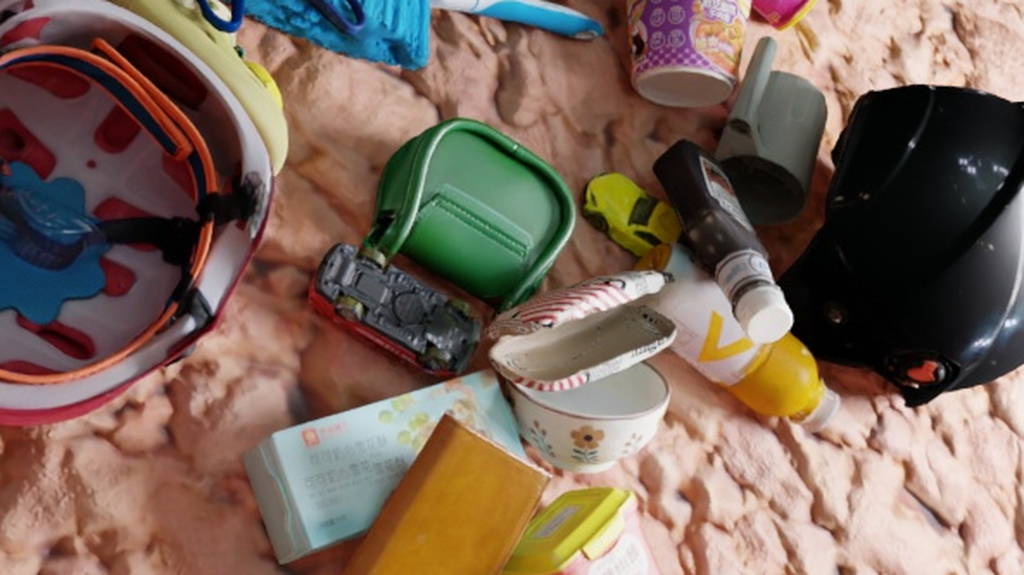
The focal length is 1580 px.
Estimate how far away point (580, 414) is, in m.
1.060
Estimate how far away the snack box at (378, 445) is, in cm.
100.9
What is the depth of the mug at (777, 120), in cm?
128.5
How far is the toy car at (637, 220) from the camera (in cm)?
122.3
